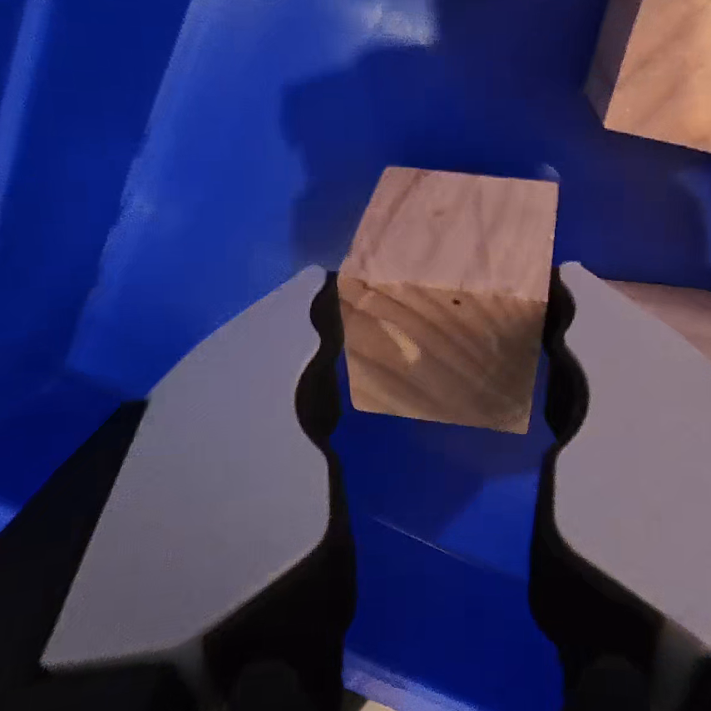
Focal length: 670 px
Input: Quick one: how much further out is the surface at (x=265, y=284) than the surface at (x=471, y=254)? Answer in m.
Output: 0.072 m
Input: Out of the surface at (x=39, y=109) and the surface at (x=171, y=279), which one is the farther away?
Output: the surface at (x=171, y=279)
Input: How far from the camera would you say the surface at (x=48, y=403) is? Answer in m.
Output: 0.216 m
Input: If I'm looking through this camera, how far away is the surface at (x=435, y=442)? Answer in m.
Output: 0.213 m
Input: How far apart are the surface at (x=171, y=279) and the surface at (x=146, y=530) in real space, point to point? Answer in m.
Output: 0.130 m
